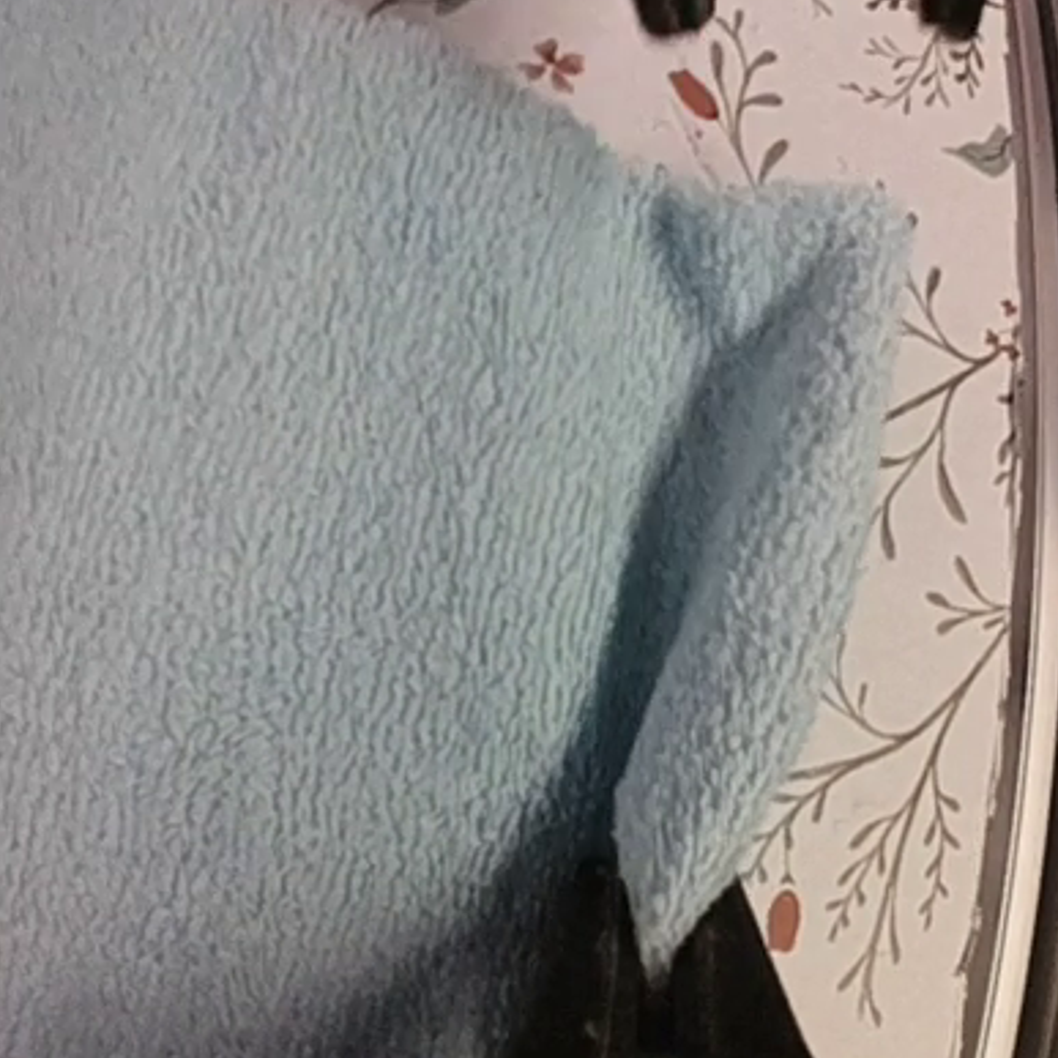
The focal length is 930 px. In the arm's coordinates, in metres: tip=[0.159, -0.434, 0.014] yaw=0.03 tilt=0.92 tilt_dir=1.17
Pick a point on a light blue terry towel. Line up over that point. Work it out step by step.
Light blue terry towel: pixel (329, 477)
Going straight down, the gripper lands at: (651, 895)
Error right in the picture ≈ -0.039 m
Error up in the picture ≈ 0.042 m
Picture right, in the arm's axes = (cos(yaw), sin(yaw)) = (cos(0.03), sin(0.03)) = (1.000, 0.030)
Picture up, in the arm's axes = (-sin(yaw), cos(yaw)) = (-0.030, 1.000)
Move = error right × picture right + error up × picture up = -0.039 × (1.000, 0.030) + 0.042 × (-0.030, 1.000) = (-0.040, 0.041) m
New position = tip + move = (0.159, -0.434) + (-0.040, 0.041) = (0.119, -0.393) m
Length of the move = √((-0.040)² + 0.041²) = 0.057 m
Lined up already (within 0.02 m)? 0.057 ≥ 0.02, so no
